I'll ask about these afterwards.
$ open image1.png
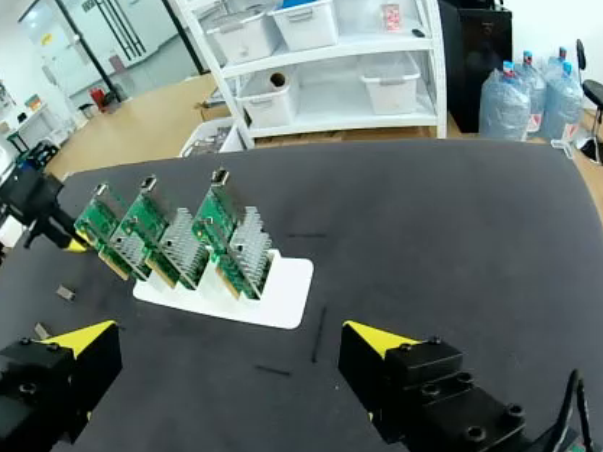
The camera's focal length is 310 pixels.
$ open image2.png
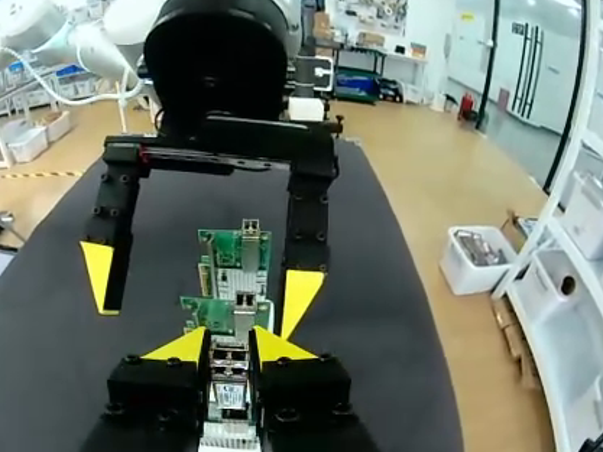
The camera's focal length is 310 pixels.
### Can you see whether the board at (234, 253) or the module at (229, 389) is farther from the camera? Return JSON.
{"result": "board"}

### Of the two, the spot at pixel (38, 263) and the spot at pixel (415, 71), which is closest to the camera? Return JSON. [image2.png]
{"result": "spot at pixel (38, 263)"}

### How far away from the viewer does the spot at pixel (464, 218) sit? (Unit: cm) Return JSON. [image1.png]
{"result_cm": 31.7}

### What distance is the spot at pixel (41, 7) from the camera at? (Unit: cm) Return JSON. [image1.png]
{"result_cm": 195.9}

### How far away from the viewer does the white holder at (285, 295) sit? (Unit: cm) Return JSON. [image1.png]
{"result_cm": 30.8}

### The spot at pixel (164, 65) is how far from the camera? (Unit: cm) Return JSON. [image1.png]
{"result_cm": 302.1}

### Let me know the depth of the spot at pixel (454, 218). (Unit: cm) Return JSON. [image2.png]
{"result_cm": 192.9}

